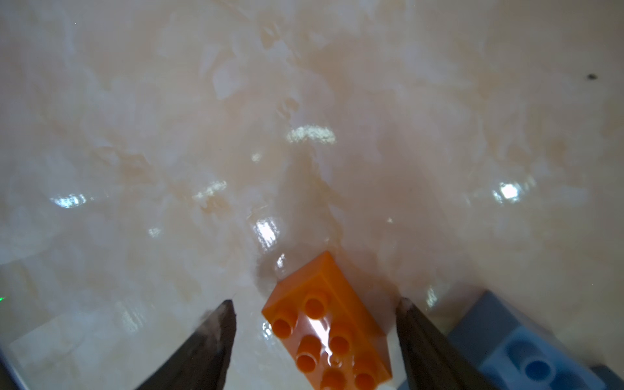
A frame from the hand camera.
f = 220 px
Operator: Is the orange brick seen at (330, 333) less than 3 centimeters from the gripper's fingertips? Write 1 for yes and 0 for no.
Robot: 1
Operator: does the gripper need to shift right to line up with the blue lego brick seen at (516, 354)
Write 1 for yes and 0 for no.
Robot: 1
